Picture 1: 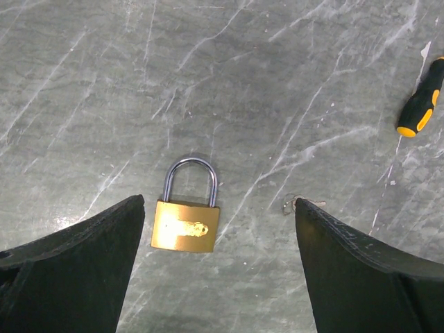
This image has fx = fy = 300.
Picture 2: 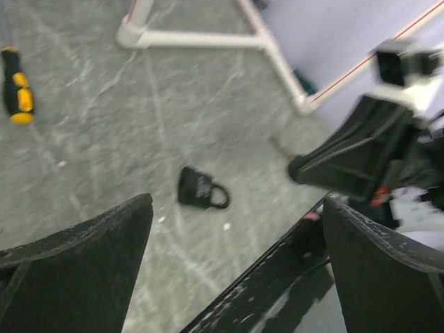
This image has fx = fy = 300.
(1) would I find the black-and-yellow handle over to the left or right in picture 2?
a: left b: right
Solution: a
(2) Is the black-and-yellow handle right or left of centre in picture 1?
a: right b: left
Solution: a
